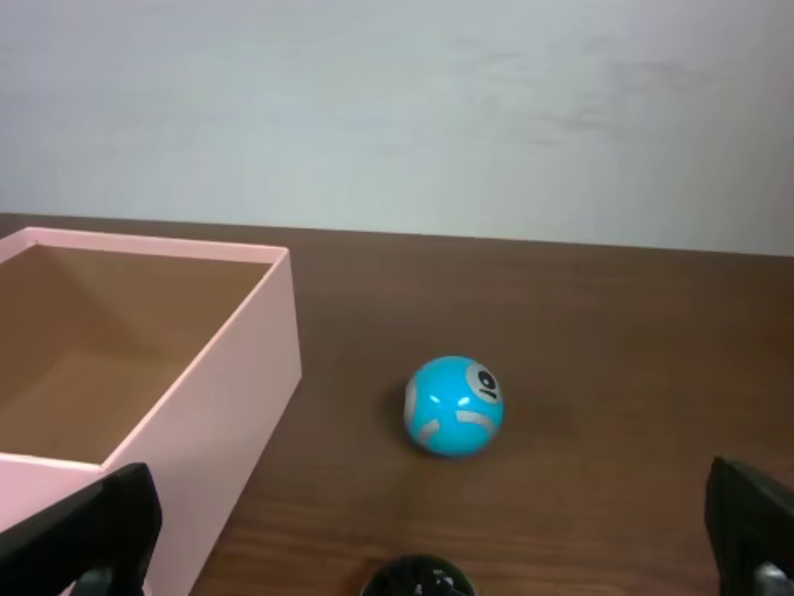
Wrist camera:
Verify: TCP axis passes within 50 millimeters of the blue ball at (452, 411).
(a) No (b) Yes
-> (a)
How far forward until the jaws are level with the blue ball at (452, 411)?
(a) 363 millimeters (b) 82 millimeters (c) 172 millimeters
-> (c)
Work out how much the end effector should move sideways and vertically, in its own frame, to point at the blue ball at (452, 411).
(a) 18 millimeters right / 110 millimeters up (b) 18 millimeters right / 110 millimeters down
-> (b)
